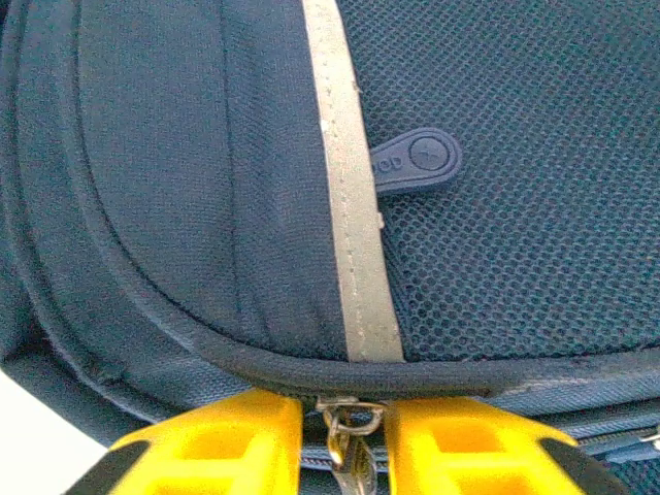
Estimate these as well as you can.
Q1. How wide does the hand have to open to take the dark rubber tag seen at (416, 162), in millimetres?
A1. 14 mm.

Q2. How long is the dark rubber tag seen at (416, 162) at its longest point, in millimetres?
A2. 21 mm.

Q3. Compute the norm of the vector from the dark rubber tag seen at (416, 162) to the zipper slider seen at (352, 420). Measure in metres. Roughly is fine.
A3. 0.06 m.

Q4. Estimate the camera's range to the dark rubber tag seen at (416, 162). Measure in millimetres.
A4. 93 mm.

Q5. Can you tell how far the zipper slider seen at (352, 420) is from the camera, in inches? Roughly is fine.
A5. 3 in.

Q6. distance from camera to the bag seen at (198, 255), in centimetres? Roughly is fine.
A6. 10 cm.

